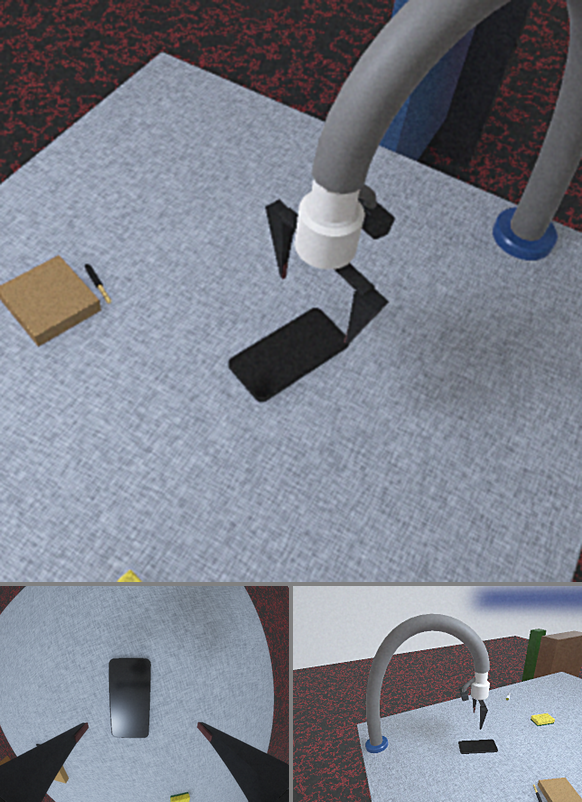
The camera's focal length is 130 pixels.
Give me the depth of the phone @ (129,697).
The phone @ (129,697) sits 21.6 centimeters from the camera.
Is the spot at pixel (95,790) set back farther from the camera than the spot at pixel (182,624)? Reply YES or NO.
YES
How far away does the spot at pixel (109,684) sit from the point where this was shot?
The range from the camera to the spot at pixel (109,684) is 21.1 centimeters.
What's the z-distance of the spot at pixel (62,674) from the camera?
The distance between the lens and the spot at pixel (62,674) is 21.1 centimeters.
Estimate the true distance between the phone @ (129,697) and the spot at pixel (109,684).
Between the phone @ (129,697) and the spot at pixel (109,684), the distance is 4.1 centimeters.
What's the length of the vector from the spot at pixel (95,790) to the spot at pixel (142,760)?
distance from the spot at pixel (95,790) to the spot at pixel (142,760) is roughly 19.1 centimeters
